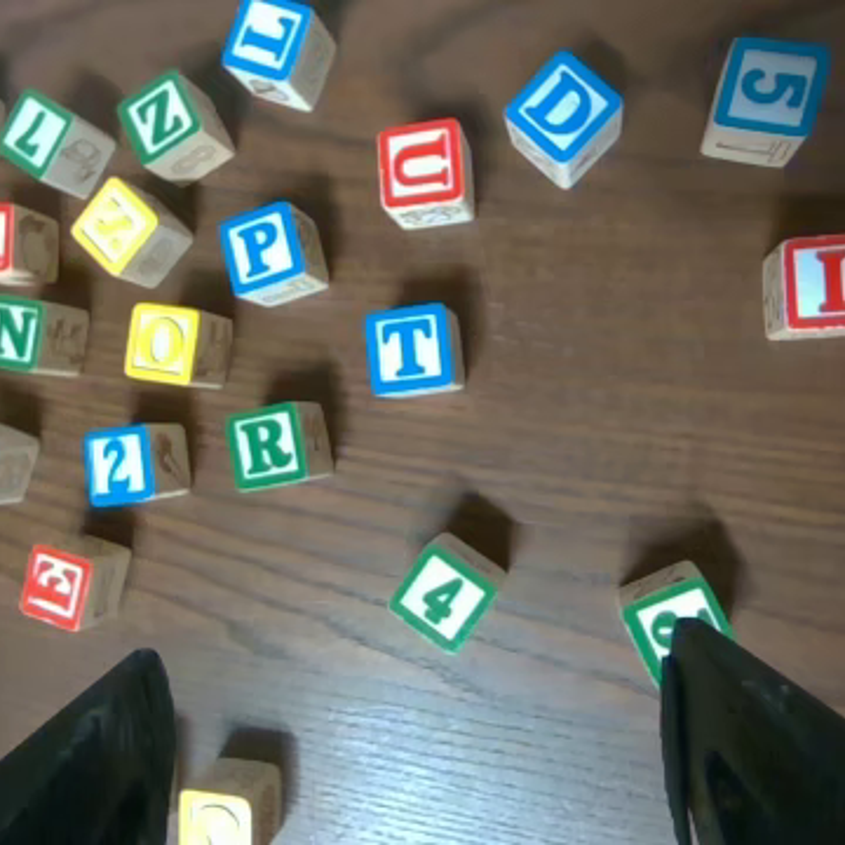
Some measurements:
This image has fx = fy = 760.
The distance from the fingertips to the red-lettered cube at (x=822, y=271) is 21.6 cm.
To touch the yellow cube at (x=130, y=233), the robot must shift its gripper 10.8 cm to the left, 1.3 cm up and 23.5 cm forward.
